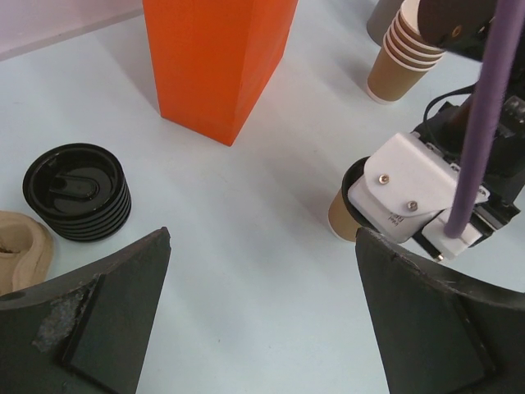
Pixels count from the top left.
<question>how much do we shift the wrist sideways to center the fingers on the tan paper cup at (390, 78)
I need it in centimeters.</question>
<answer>Right 19.5 centimetres</answer>
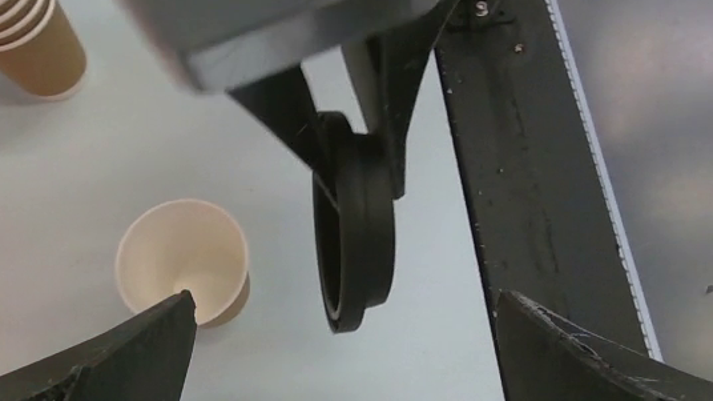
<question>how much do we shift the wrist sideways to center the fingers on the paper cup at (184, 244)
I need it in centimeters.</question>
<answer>Left 12.8 centimetres</answer>
